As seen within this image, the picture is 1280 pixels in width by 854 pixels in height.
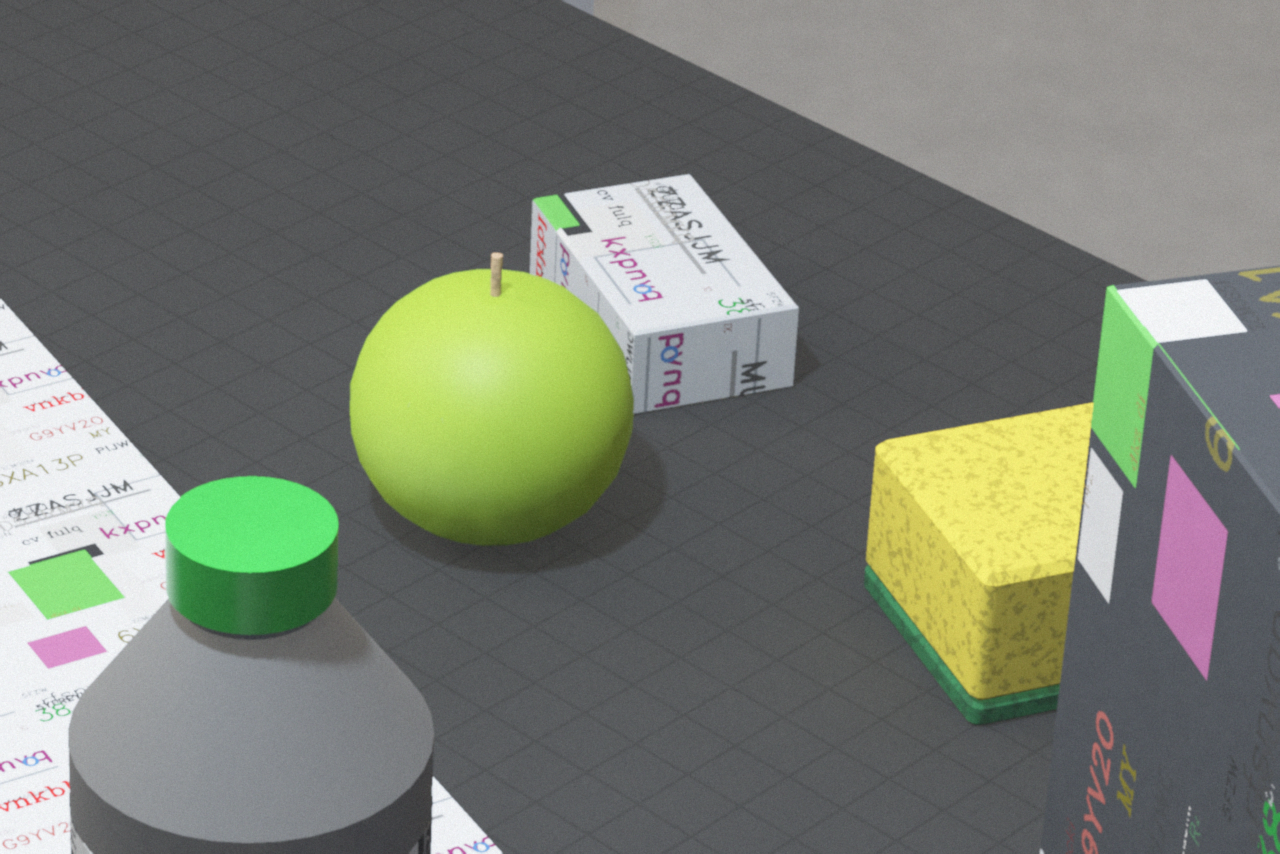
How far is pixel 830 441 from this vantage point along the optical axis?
1.084 meters

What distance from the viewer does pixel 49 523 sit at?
1.038 metres

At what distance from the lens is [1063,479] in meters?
1.001

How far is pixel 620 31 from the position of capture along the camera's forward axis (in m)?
1.260

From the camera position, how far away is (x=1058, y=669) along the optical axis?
0.987 m

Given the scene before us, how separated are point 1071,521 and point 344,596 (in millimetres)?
166

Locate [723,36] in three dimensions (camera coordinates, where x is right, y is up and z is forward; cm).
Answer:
(5.5, 25.6, 294.8)

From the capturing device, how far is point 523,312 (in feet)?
3.323

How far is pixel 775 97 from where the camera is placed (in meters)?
2.879

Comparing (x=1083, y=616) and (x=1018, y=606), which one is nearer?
(x=1083, y=616)

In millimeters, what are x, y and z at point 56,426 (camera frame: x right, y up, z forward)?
(-139, 0, 1073)

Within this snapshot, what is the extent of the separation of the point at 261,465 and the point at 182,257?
0.099 metres

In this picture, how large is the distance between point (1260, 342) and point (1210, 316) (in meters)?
0.011

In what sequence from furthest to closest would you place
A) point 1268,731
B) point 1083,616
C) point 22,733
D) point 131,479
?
point 131,479, point 22,733, point 1083,616, point 1268,731

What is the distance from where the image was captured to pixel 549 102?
122.3cm

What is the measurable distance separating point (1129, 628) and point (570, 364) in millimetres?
228

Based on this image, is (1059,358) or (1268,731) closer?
(1268,731)

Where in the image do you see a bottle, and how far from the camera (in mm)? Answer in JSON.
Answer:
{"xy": [251, 700], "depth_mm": 776}
